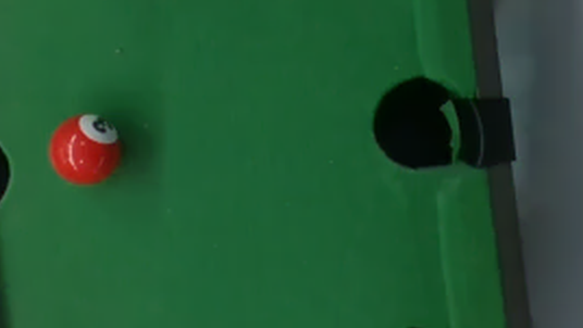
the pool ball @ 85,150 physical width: 0.024 m
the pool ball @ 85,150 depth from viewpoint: 0.346 m
